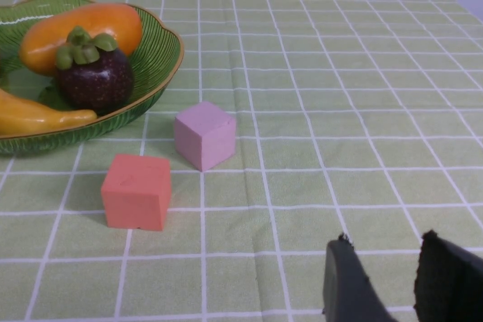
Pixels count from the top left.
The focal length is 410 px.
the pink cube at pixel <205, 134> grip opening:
5.5 cm.
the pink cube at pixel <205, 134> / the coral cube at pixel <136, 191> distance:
7.3 cm.
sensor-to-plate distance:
42.2 cm.
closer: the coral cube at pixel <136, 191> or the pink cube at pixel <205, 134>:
The coral cube.
